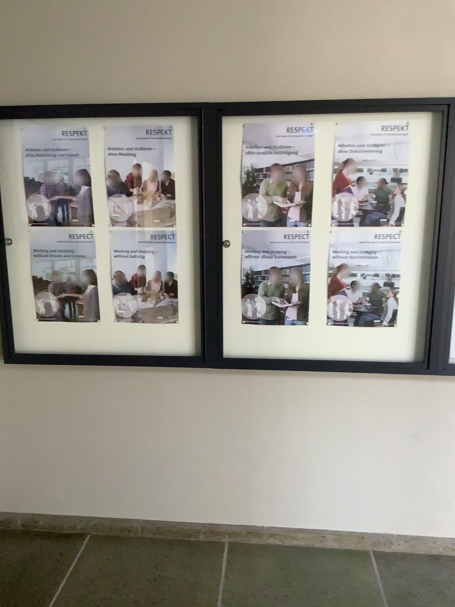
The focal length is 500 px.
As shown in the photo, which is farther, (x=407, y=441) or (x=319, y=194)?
(x=407, y=441)

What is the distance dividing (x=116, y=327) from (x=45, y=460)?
2.57 feet

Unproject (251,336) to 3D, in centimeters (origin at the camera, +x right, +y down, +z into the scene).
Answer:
(11, 18, 226)

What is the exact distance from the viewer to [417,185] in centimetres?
207

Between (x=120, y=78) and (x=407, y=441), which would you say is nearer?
(x=120, y=78)

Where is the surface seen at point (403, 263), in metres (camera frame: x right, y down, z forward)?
(0.75, -0.14, 2.14)

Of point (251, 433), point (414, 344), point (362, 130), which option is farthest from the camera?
point (251, 433)

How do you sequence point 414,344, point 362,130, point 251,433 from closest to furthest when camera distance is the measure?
point 362,130, point 414,344, point 251,433

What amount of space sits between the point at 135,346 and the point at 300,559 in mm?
1226

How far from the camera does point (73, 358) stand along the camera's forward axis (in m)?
2.33

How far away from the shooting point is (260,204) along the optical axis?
213 centimetres

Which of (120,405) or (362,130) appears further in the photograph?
(120,405)

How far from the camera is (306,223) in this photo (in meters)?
2.14

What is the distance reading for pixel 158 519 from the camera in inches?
97.3

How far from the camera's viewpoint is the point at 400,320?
2186mm

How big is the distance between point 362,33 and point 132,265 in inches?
52.6

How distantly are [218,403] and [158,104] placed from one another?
4.39 ft

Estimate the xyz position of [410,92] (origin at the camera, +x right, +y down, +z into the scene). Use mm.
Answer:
(733, -816, 2012)

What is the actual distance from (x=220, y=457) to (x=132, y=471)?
1.44ft

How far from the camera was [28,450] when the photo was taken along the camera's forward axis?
2475 millimetres

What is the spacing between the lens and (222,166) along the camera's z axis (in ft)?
6.97

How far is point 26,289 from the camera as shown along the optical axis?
2.30 m

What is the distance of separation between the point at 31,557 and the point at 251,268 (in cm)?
166
